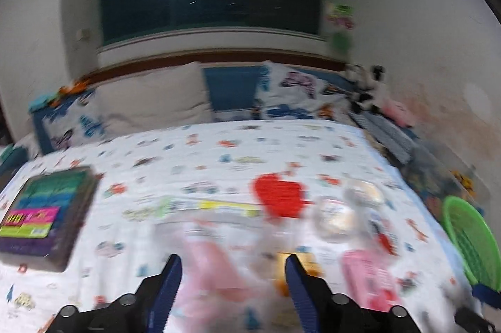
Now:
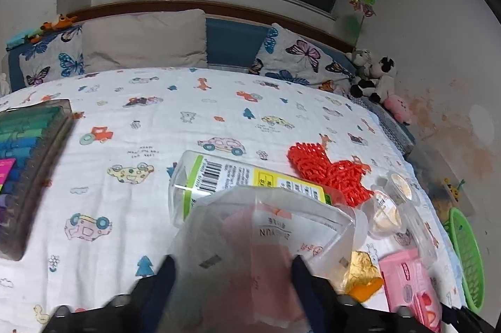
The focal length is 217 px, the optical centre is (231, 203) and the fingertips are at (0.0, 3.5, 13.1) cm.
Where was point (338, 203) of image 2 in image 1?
[279, 217]
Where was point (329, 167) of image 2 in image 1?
[277, 190]
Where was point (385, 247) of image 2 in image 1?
[347, 247]
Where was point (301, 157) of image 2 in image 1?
[257, 187]
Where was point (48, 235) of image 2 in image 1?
[83, 255]
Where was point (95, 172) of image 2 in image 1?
[114, 215]
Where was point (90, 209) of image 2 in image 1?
[111, 238]
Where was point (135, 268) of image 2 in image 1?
[141, 272]
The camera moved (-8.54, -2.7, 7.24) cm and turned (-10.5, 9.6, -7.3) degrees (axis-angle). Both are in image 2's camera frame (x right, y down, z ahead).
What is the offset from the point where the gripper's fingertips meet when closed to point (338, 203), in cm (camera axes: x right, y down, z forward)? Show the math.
Same point in image 1: (279, 217)
Lens distortion: too large to triangulate
Estimated depth ≈ 15.7 cm
Right of the camera ≈ 8.4 cm
Down from the camera ≈ 0.0 cm
Offset = (right, down, depth) - fingertips = (8.4, 0.0, 15.7) - (0.0, 3.5, 13.1) = (8.4, -3.5, 2.6) cm
Between the fingers? no
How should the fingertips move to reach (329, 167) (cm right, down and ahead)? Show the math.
Same point in image 1: (277, 190)
Lens distortion: too large to triangulate
Estimated depth ≈ 19.4 cm
Right of the camera ≈ 9.5 cm
Down from the camera ≈ -3.5 cm
Offset = (right, down, depth) - fingertips = (9.5, -3.5, 19.4) - (0.0, 3.5, 13.1) = (9.5, -7.0, 6.3) cm
Between the fingers? no
